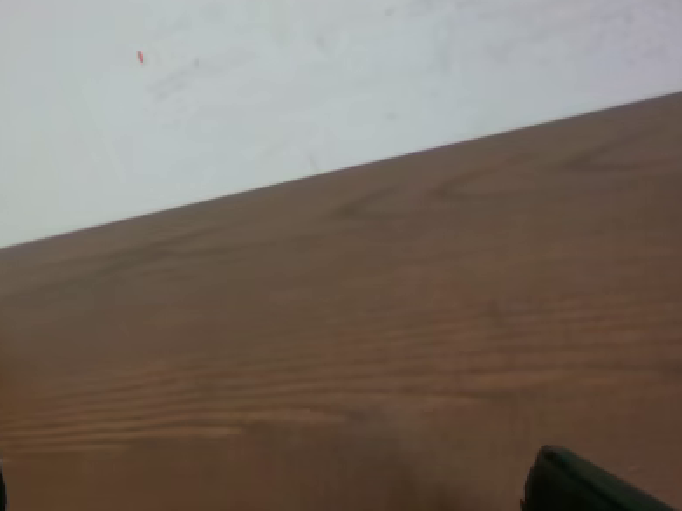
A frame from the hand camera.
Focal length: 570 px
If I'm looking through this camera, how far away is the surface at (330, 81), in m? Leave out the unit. 0.576
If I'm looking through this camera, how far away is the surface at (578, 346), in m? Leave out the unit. 0.339
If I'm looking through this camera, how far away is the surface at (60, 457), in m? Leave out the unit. 0.339
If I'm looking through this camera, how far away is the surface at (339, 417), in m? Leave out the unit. 0.326
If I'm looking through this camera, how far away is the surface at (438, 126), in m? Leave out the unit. 0.604
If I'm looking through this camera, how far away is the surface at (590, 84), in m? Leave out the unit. 0.591
